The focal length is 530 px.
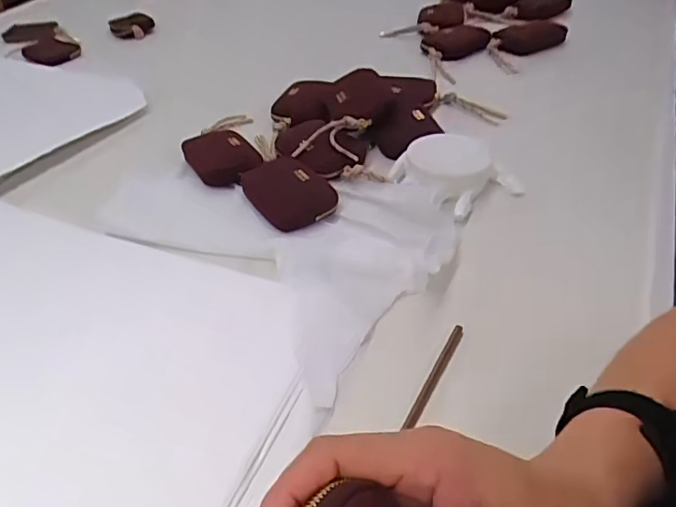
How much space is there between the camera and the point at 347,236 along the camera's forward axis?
1.814 ft

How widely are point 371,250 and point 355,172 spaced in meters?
0.140

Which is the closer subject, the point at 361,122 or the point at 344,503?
the point at 344,503

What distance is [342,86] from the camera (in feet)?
2.592

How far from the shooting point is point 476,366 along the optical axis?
0.552 meters

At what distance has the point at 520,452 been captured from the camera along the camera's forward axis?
0.574 m

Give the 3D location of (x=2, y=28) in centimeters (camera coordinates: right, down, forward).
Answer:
(-85.8, -57.6, 128.0)

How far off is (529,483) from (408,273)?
303mm

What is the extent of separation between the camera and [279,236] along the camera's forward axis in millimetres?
576

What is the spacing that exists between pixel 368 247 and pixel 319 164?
15.6 cm

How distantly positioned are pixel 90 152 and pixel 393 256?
1.442ft

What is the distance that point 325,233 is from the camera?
565 millimetres

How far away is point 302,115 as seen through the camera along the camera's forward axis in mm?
760

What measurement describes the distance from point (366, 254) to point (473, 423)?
8.60 inches

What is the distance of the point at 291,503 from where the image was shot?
0.186 meters

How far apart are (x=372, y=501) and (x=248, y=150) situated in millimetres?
571

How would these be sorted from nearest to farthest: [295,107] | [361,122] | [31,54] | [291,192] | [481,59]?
1. [291,192]
2. [361,122]
3. [295,107]
4. [481,59]
5. [31,54]

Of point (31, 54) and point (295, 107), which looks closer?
point (295, 107)

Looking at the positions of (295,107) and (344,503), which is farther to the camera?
(295,107)

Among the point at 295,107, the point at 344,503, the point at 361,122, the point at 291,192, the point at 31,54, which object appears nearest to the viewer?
the point at 344,503

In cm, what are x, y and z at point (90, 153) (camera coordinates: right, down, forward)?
(-33.3, -13.5, 68.3)

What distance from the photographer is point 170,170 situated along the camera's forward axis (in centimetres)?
64.4

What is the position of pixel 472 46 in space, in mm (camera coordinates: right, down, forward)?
(254, -397, 1047)
